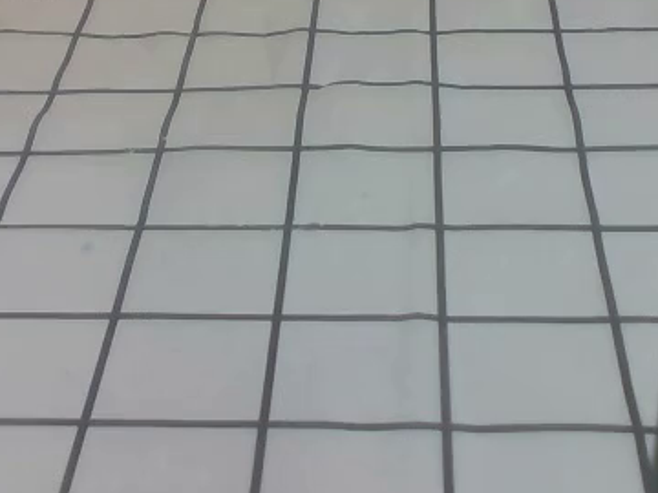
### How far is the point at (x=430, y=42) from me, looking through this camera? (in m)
About 0.424 m from the camera.

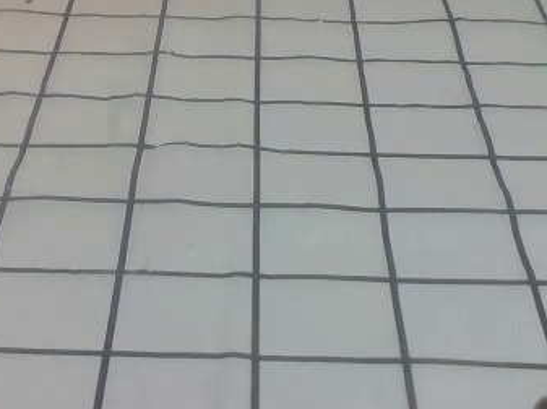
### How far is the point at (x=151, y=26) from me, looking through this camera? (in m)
About 0.485 m from the camera.

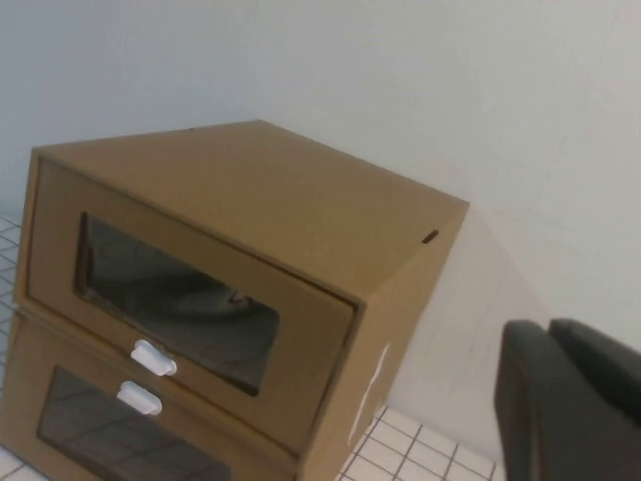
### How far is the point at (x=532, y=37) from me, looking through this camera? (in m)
About 0.603 m from the camera.

